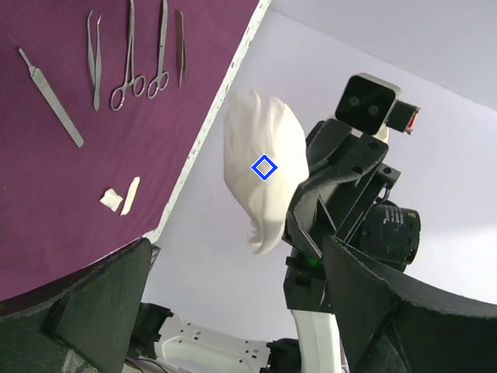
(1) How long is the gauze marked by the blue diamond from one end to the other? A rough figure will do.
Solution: About 7 centimeters
